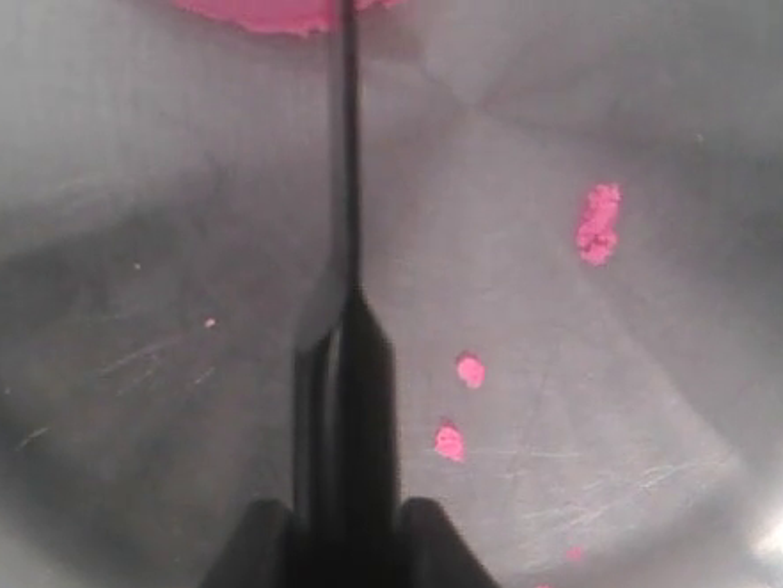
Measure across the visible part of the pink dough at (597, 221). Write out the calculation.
True span ≈ 1.5 cm
Opposite edges: (594, 263), (601, 185)
Span in pixels = √((601 - 594)² + (263 - 185)²) = 78 px
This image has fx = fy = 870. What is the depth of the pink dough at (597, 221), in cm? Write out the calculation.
Depth = focal length · true span / span in pixels = 870 · 1.5 / 78 = 16.7 cm
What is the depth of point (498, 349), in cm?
17.7
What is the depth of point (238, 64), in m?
0.151
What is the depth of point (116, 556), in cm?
17.6
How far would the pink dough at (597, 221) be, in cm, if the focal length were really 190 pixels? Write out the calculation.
Depth = focal length · true span / span in pixels = 190 · 1.5 / 78 = 3.7 cm
